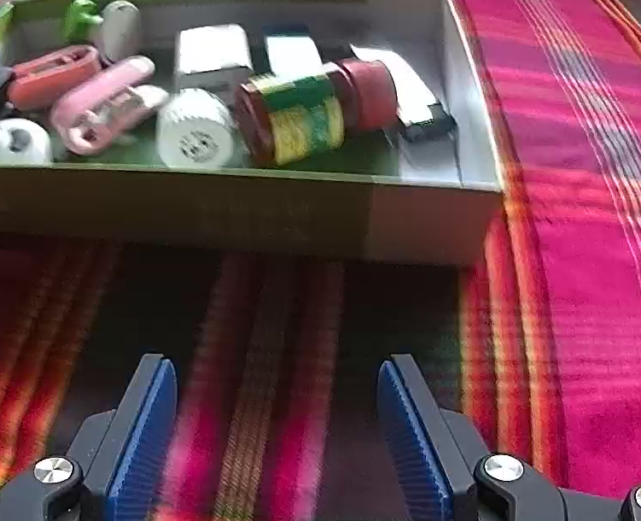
Not the pixel distance, the real one: how far is the red-capped bottle at x=319, y=112 from the spot at x=172, y=494? Measure in m. Answer in a sentence. Between the red-capped bottle at x=319, y=112 and the spot at x=172, y=494, the distance is 0.128 meters.
Please give distance of the spot at x=490, y=60 from the pink clip at x=100, y=102. Measure in m. Answer in a sentence. The distance of the spot at x=490, y=60 from the pink clip at x=100, y=102 is about 0.190 meters.
Please give distance of the spot at x=58, y=67 from the spot at x=201, y=411. Measure in m. Reply in plain English. Straight-line distance, the spot at x=58, y=67 to the spot at x=201, y=411: 0.185 meters.
Is the spot at x=119, y=343 nearer the camera than the red-capped bottle at x=319, y=112, or is it the reverse? Answer in a sentence. Of the red-capped bottle at x=319, y=112 and the spot at x=119, y=343, the one nearer the lens is the spot at x=119, y=343.
